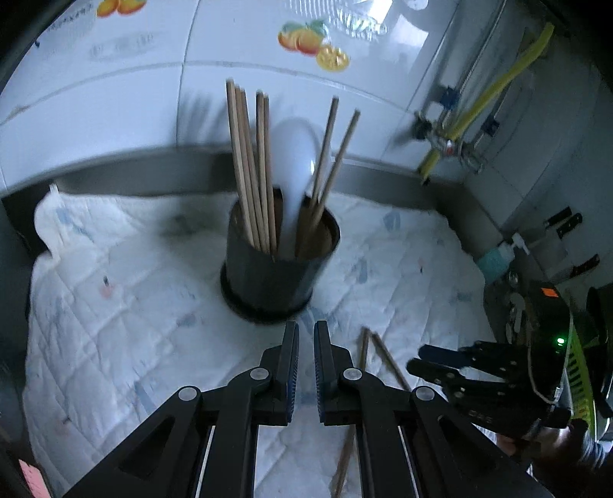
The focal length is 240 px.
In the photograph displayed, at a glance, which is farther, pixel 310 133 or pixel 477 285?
pixel 477 285

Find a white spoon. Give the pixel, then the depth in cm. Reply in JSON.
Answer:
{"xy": [293, 169], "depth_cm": 22.9}

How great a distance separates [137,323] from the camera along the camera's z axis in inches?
8.07

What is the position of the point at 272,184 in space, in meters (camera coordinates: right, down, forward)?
(-0.036, -0.086, 0.237)

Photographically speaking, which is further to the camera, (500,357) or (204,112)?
(204,112)

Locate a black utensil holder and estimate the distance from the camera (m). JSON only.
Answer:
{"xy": [274, 264], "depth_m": 0.184}

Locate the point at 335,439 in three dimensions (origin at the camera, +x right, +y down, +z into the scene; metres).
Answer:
(0.030, 0.180, 0.196)

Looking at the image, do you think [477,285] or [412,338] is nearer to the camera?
[412,338]

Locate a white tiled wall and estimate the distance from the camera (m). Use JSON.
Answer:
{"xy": [192, 96], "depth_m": 0.197}

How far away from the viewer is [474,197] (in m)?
0.49

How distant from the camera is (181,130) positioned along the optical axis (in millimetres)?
228

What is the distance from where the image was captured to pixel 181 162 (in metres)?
0.24

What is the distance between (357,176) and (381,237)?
123mm

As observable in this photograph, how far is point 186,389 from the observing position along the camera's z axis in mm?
69

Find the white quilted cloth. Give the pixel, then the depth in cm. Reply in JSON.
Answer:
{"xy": [115, 307], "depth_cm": 20.3}

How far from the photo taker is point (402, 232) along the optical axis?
17.37 inches

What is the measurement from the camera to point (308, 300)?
28.4 cm

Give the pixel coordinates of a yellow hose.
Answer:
(494, 88)

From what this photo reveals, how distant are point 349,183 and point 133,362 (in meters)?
0.39

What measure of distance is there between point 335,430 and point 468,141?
0.55m

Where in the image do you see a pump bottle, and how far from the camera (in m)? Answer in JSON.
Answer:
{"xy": [502, 253], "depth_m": 0.398}

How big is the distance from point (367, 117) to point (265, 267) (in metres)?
0.28

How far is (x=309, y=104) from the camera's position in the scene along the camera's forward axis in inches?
10.29
